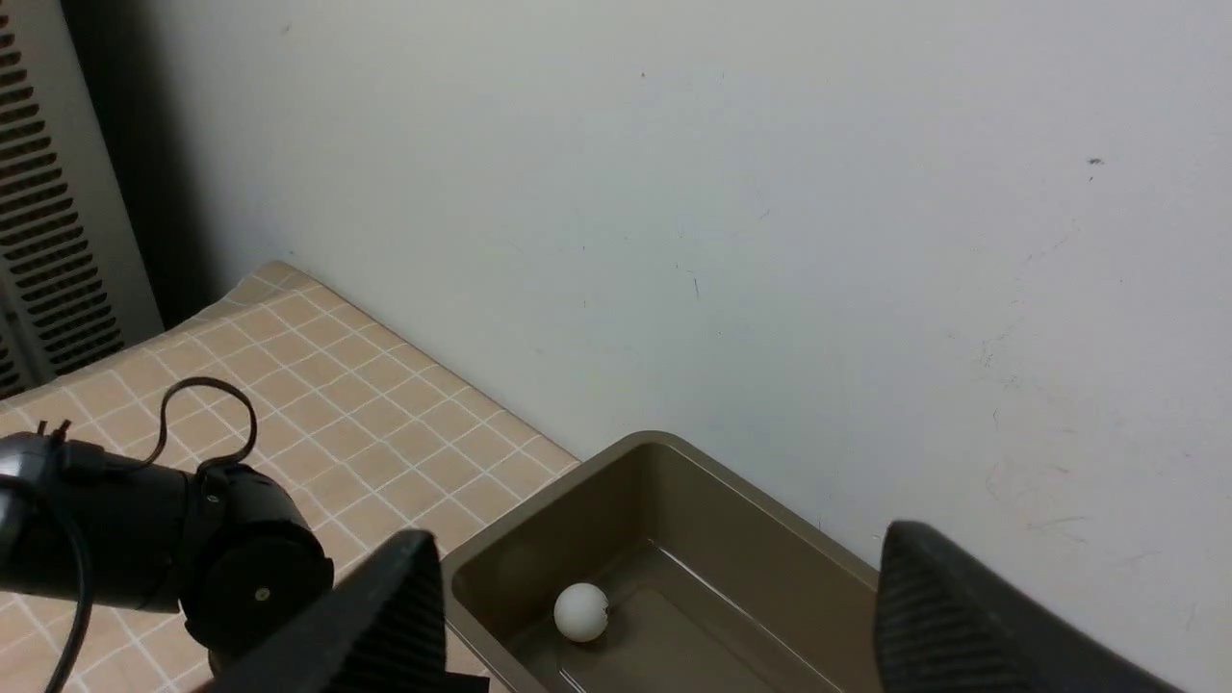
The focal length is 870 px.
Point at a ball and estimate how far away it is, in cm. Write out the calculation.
Position in the image: (579, 612)
Edge pixels: (580, 583), (580, 642)
Span in pixels = 642 - 583 = 59 px
True span ~ 4.0 cm
Distance from the camera = focal length * true span / span in pixels = 870 * 4.0 / 59 = 59.0 cm
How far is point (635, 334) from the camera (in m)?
0.66
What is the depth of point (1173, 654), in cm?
47.9
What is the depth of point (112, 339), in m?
1.03
